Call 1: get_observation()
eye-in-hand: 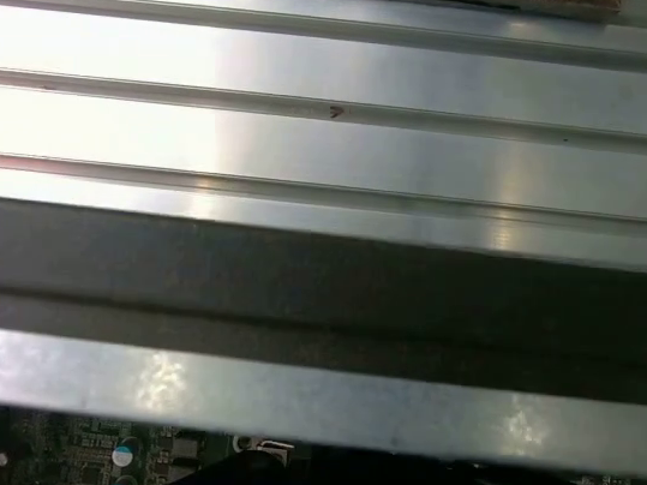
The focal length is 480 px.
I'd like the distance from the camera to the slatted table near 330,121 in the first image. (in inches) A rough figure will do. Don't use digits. nine inches
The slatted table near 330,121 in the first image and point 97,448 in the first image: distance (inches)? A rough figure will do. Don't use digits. seven inches
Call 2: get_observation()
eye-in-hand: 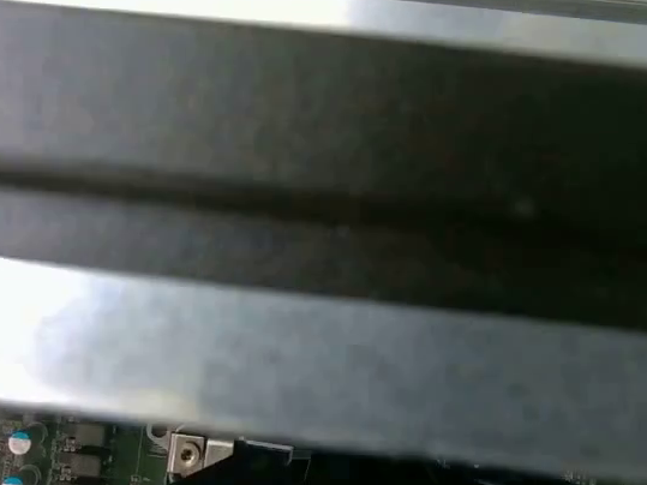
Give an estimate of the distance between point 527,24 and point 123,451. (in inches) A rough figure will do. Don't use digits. nine inches
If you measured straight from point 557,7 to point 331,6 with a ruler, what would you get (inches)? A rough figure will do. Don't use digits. four inches
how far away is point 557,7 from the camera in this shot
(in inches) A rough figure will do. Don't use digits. eight inches
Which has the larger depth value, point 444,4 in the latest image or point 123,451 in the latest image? point 444,4 in the latest image
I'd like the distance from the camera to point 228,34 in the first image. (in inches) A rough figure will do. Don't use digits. nine inches
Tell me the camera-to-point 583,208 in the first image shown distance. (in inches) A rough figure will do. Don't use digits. nine inches
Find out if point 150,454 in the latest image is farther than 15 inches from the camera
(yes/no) no
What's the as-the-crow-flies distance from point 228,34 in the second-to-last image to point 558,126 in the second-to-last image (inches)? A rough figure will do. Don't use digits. six inches
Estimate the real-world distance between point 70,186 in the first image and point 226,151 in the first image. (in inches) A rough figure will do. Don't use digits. three inches
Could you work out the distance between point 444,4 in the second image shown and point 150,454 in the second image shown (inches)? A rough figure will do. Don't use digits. nine inches
